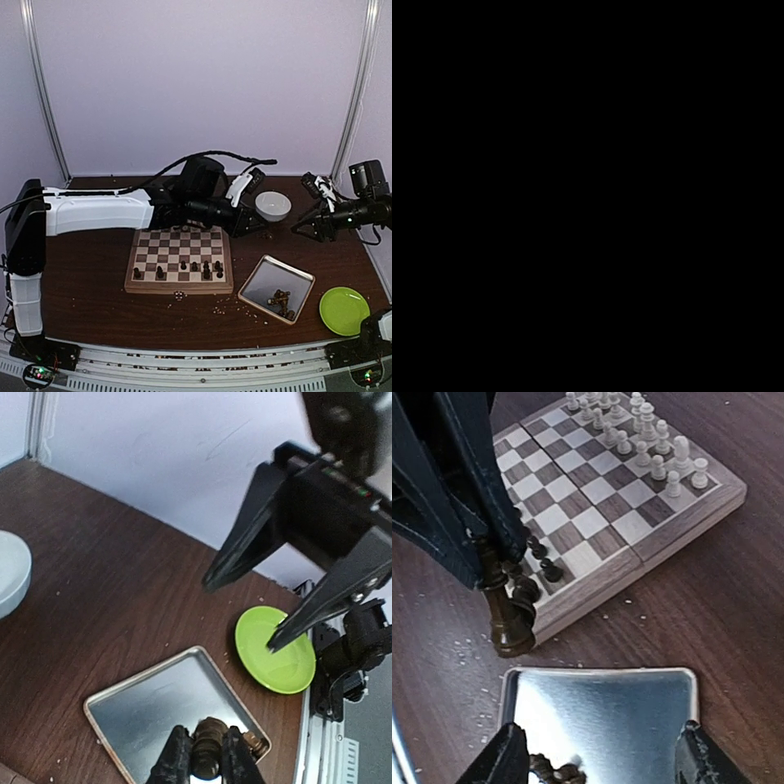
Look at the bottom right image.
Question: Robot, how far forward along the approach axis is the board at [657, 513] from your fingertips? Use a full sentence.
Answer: In the gripper's forward direction, the gap from the tips to the board at [657, 513] measures 10.7 inches.

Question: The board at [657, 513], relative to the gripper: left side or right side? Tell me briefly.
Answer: Measured against the claw, the board at [657, 513] lies right.

